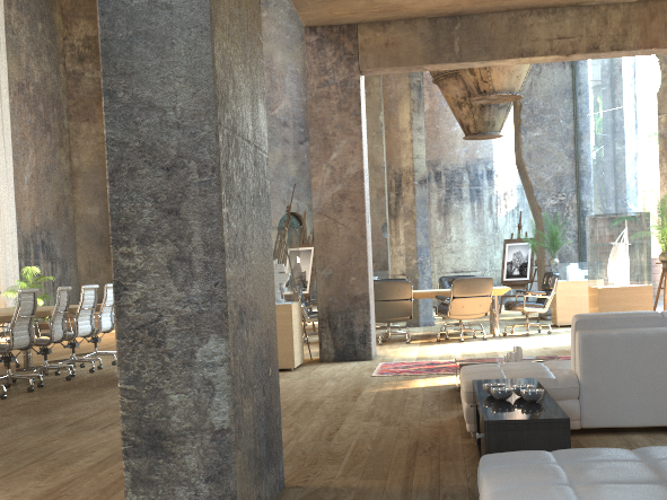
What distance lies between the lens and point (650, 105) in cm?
3864

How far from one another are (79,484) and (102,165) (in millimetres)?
22031

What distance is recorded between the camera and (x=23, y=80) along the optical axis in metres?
23.2

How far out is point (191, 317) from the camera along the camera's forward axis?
377 centimetres

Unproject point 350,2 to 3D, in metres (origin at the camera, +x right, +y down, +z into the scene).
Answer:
(0.18, -2.58, 10.60)

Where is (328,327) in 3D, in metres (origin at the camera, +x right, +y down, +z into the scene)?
(-0.05, 0.91, 11.45)

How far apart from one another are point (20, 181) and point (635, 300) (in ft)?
51.9

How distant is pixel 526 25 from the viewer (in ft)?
37.0

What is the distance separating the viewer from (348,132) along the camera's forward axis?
1146cm

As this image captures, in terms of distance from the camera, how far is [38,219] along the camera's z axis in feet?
77.4

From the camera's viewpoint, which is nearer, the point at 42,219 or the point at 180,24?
the point at 180,24

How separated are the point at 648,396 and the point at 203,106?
3.43m

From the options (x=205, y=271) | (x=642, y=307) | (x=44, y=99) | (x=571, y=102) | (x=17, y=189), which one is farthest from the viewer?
(x=44, y=99)

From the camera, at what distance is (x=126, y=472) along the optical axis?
12.4 ft

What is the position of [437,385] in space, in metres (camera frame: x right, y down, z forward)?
(0.92, 1.20, 8.71)

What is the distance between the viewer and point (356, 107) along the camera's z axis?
1145 cm

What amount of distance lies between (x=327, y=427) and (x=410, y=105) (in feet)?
37.7

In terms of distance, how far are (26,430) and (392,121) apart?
62.1 feet

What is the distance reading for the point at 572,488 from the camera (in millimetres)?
2979

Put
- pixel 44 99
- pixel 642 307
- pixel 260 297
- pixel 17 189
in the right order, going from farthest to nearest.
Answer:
pixel 44 99 > pixel 17 189 > pixel 642 307 > pixel 260 297

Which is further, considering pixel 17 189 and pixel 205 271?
pixel 17 189

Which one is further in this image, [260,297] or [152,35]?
[260,297]

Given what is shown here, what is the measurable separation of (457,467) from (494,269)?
65.6 ft
